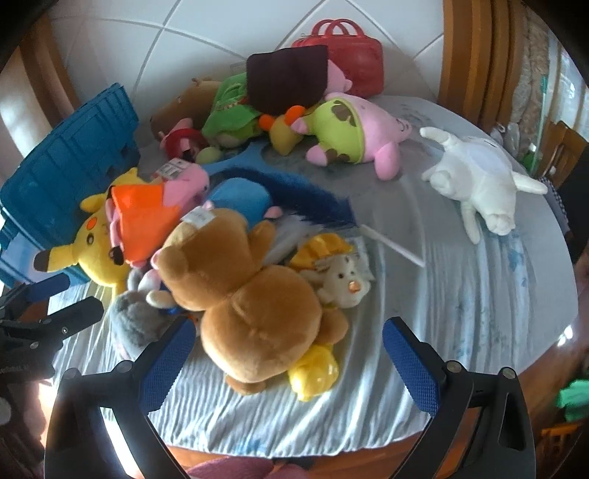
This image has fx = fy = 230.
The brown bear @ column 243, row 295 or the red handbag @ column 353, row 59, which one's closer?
the brown bear
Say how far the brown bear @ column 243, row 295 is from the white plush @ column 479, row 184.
370 mm
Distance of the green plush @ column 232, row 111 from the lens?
428 mm
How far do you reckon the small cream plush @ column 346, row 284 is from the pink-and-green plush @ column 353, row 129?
273 mm
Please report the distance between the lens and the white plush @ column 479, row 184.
255 mm
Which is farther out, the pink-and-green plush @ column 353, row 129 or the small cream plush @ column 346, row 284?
the pink-and-green plush
